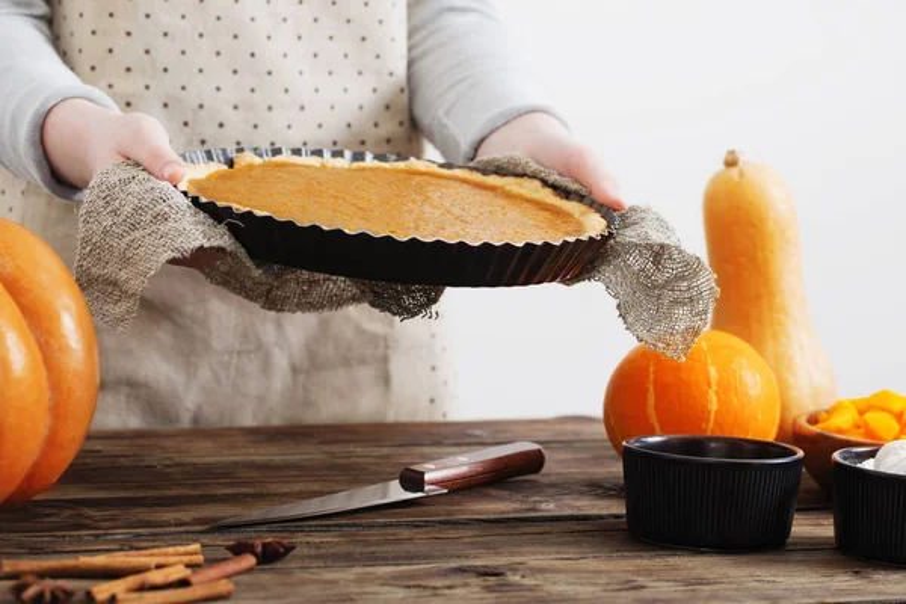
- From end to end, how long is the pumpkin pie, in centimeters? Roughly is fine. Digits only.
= 27
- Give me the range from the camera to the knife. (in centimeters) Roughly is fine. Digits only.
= 104
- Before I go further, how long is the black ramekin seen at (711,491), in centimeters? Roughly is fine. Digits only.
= 9
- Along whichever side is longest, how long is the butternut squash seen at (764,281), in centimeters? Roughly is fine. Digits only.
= 21
